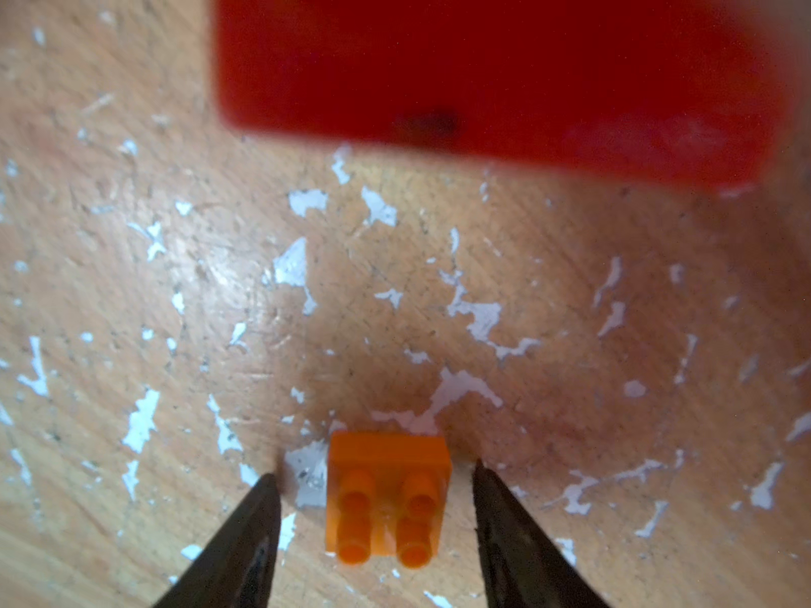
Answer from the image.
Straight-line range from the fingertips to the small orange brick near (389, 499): 0.007 meters.
